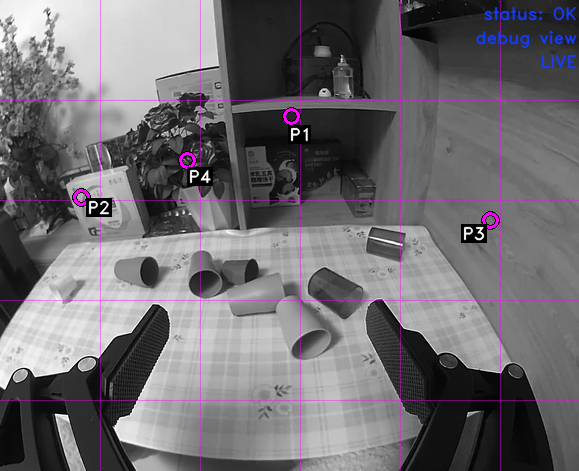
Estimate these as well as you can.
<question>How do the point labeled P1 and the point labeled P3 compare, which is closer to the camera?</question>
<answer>the point labeled P3</answer>
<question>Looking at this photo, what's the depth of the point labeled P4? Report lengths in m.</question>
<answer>0.558 metres</answer>
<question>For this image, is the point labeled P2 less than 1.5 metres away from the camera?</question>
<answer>yes</answer>
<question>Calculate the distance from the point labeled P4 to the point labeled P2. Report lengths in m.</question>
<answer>0.510 metres</answer>
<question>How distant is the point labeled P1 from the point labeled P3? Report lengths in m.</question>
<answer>0.734 metres</answer>
